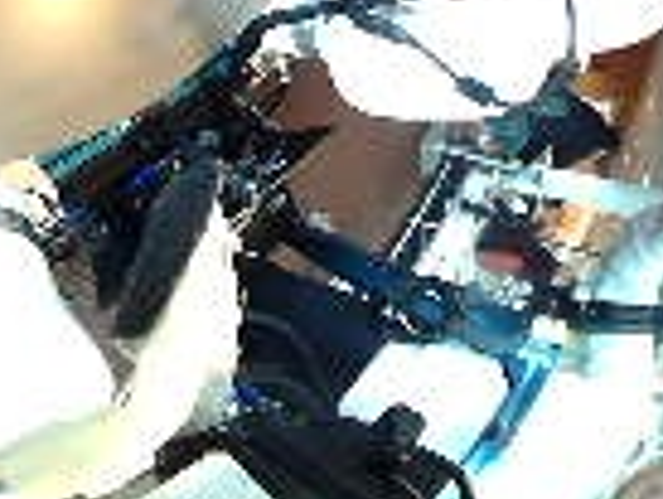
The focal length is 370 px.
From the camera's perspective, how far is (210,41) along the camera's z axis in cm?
36.9

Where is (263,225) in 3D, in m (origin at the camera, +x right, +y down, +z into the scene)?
(-0.147, -0.050, 0.853)

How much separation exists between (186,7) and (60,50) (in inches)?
5.91

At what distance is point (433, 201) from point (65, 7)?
365.1 centimetres

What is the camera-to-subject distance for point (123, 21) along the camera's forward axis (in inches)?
10.95

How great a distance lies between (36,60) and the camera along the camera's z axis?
0.241 metres

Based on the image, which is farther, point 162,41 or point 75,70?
point 162,41

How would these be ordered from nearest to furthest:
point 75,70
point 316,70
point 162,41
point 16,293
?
point 16,293 < point 75,70 < point 162,41 < point 316,70

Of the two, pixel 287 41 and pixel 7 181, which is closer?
pixel 7 181

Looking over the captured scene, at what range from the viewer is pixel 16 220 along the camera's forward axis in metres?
0.272

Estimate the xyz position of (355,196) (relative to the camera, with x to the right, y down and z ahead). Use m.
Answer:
(0.160, -0.347, 2.581)

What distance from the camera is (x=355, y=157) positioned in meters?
2.342

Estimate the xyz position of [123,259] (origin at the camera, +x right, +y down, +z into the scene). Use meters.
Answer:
(-0.258, 0.036, 0.467)

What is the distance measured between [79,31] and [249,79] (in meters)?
0.308

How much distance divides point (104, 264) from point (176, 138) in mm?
202

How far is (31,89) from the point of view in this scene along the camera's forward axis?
25.5 centimetres

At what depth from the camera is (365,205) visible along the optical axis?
2772mm

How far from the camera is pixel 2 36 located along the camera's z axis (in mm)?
205

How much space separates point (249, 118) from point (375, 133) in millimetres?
1966

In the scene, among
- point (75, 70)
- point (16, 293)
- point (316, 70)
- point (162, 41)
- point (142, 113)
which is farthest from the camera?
point (316, 70)

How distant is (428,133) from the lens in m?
3.183

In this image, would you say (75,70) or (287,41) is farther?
(287,41)

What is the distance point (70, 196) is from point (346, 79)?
380 millimetres
